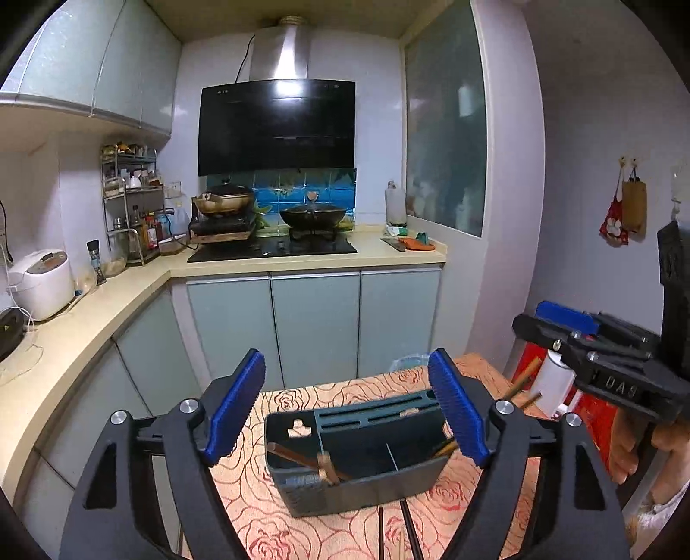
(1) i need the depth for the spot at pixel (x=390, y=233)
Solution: 149.3cm
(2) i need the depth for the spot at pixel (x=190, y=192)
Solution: 129.6cm
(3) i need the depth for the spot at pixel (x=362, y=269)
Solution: 108.3cm
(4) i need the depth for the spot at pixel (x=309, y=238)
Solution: 132.5cm
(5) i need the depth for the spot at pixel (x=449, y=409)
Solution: 8.7cm
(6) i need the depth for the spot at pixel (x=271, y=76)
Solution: 106.9cm
